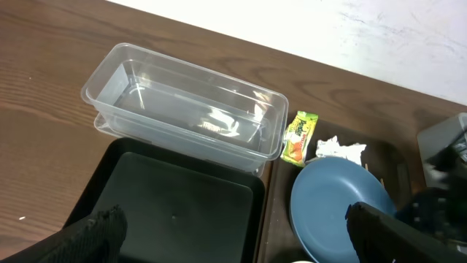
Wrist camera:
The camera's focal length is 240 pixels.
> From the wrist cam's point of view, where is the brown tray located at (x=281, y=250) relative to the gripper's aim, horizontally and vertically?
right 77 mm, then down 280 mm
> gripper has to go left to reach the white tissue? True or false?
false
> how far from the black tray located at (x=190, y=201) are the gripper tips right now
328 mm
> Distance from the jaw tips to the brown tray located at (x=281, y=250) along the approach axis?
196 mm
> Looking at this photo, what's the depth of the white tissue?
485 mm
